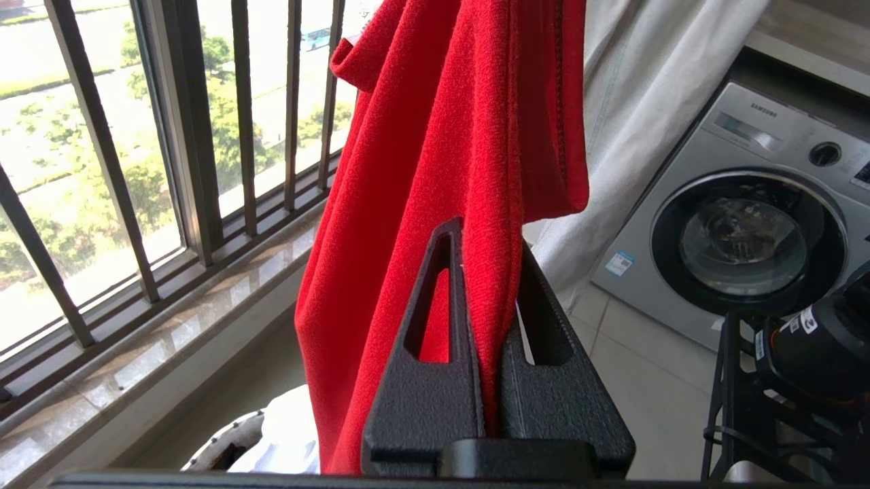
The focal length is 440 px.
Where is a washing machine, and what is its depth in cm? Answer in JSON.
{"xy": [744, 236], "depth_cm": 146.8}
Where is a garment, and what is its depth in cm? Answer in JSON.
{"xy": [663, 46], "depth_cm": 62.1}
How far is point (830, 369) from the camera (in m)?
0.44
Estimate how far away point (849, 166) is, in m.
1.11
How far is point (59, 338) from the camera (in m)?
0.79
